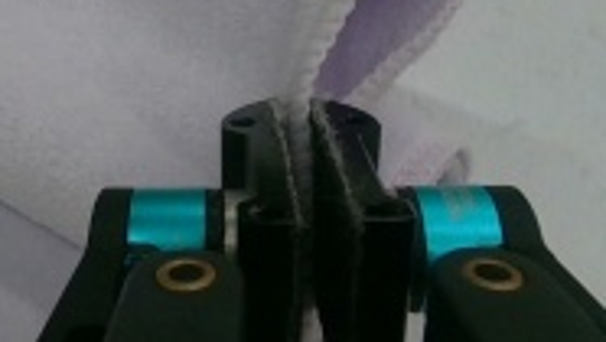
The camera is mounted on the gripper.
Seen from the camera, which is farther off, the spot at <76, 340> or the spot at <105, 17>? Answer in a sentence.
The spot at <105, 17> is the farther one.
Seen from the camera, which is farther off, the spot at <144, 304> or the spot at <298, 102>? Answer in a sentence.
The spot at <298, 102> is the farther one.
Seen from the camera, which is farther off, the spot at <34, 63> or the spot at <105, 278>? Answer in a sentence.
The spot at <34, 63> is the farther one.
